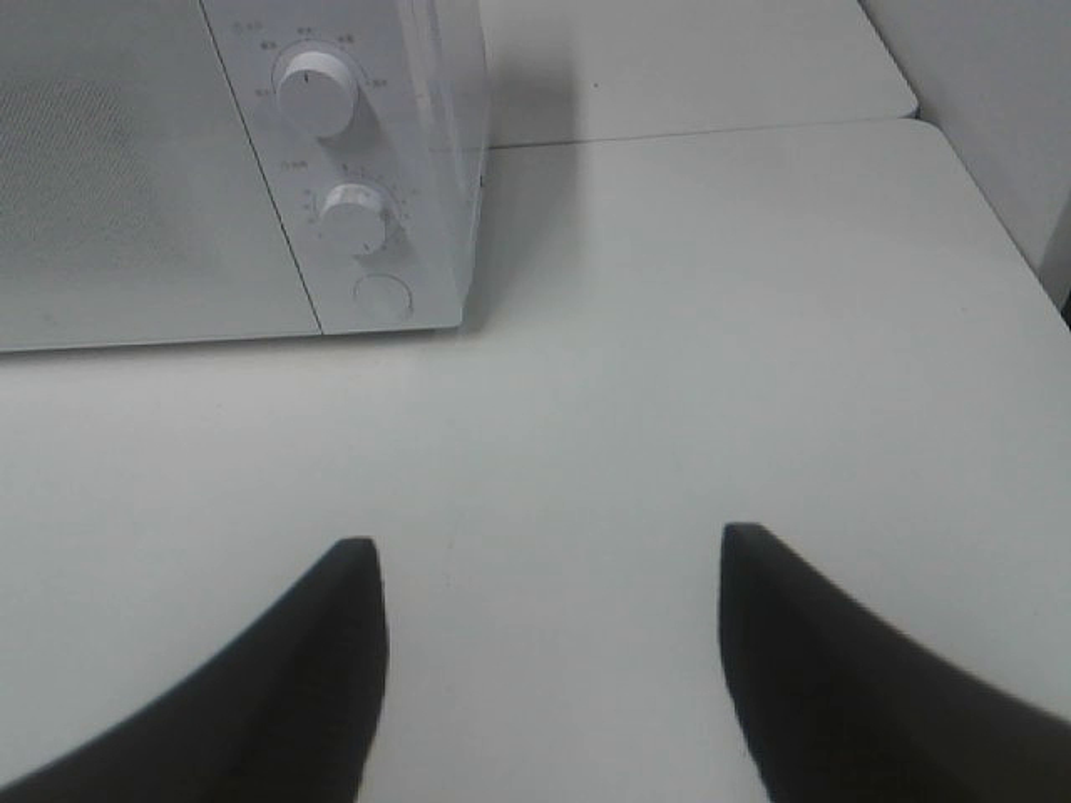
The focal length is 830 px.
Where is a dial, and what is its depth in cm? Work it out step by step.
Pixel: (318, 96)
Edges: (276, 91), (358, 91)
Apparent size = 358 − 276 = 82 px
Physical size ≈ 3.9 cm
Depth = focal length × physical size / apparent size = 830 × 3.9 / 82 = 39.5 cm
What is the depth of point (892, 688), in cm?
7.7
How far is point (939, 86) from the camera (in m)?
0.701
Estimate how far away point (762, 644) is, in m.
0.102
